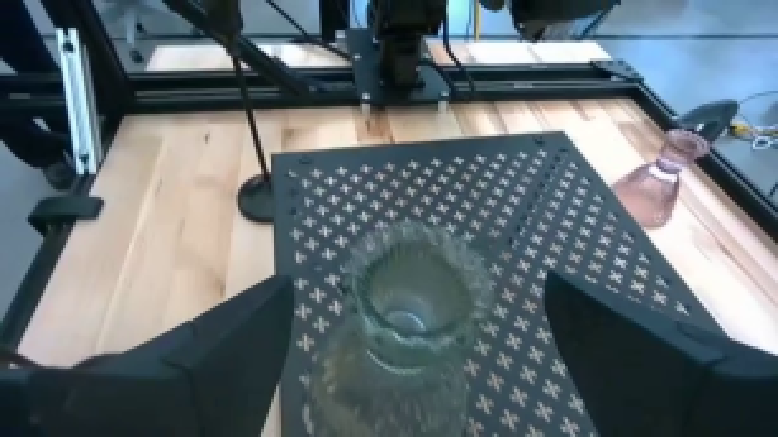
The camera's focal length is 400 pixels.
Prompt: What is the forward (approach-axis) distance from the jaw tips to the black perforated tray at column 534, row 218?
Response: Roughly 13.0 centimeters.

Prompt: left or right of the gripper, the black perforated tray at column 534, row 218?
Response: Right.

